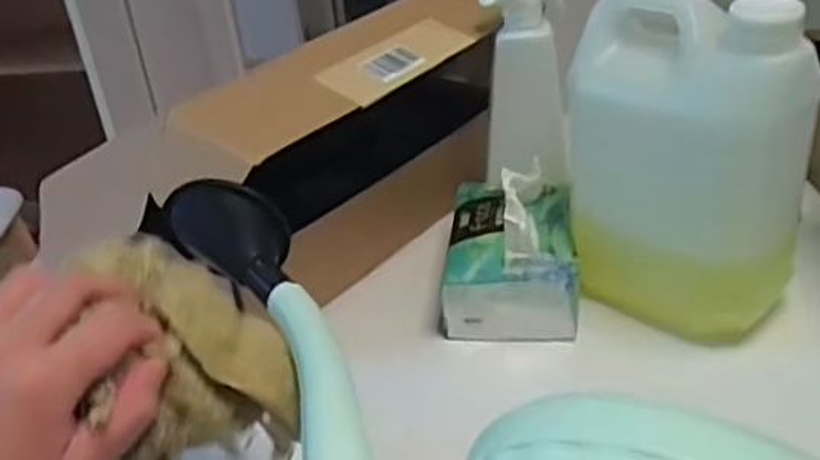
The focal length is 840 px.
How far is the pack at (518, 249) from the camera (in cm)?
67.3
